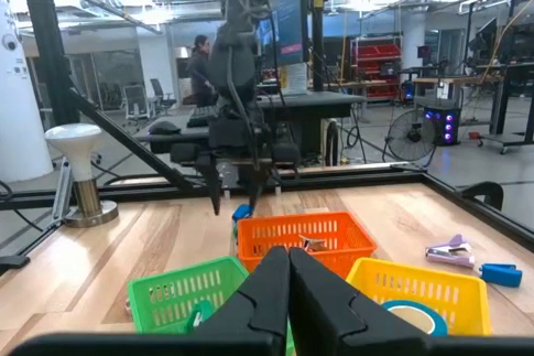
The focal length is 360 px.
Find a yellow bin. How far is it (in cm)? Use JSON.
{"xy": [449, 292], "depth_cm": 32.9}
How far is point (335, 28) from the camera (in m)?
4.021
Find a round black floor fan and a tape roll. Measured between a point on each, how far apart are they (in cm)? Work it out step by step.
Round black floor fan: at (411, 144), depth: about 340.2 cm
Tape roll: at (413, 312), depth: about 33.1 cm
Offset in the image plane: about 149.6 cm
Depth offset = 340.2 - 33.1 = 307.1 cm
Distance = sqrt(offset in the image plane^2 + depth offset^2) = sqrt(149.6^2 + 307.1^2) = 341.6 cm
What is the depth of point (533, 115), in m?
3.489
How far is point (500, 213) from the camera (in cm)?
55.6
